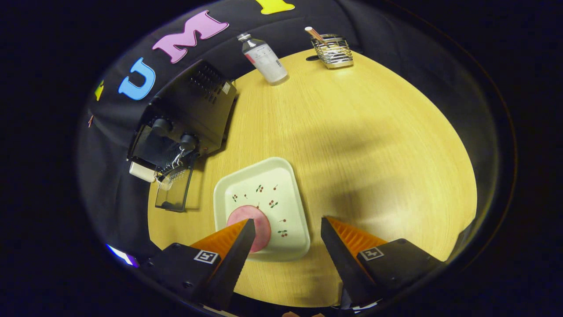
distance from camera to the pale square plate at pixel (264,194) - 20.6cm
camera depth of the wooden worktop at pixel (374,145) - 15.9cm
nearer item, the black toaster oven at pixel (188,115) vs the spot at (353,245) - the spot at (353,245)
the wooden worktop at pixel (374,145) to the black toaster oven at pixel (188,115) straight line - 29.6cm
greater camera distance (the spot at (291,127), the spot at (367,178)) - the spot at (291,127)
